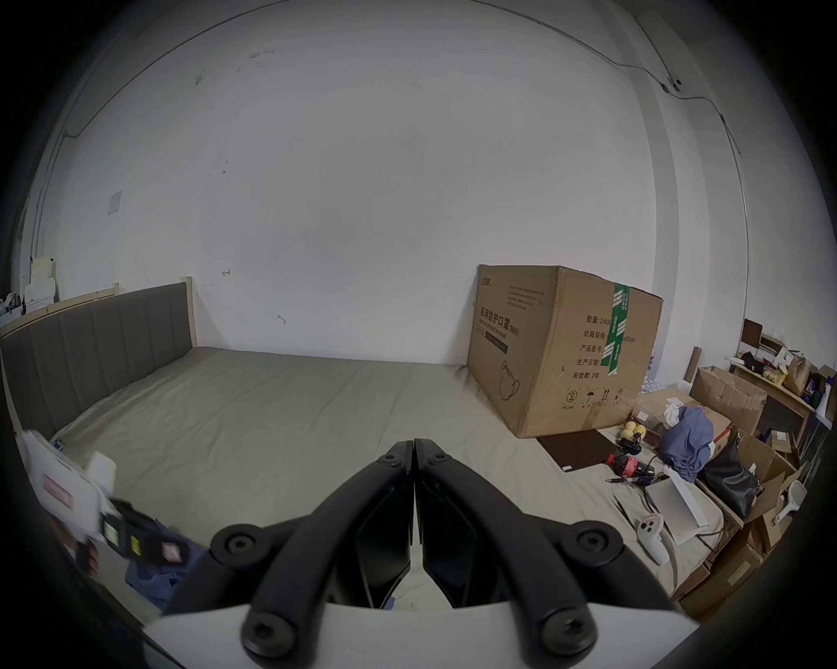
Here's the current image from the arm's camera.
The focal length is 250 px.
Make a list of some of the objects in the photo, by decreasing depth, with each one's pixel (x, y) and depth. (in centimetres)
- large cardboard box: [554, 349], 58.8 cm
- dark brown flat board: [581, 450], 58.3 cm

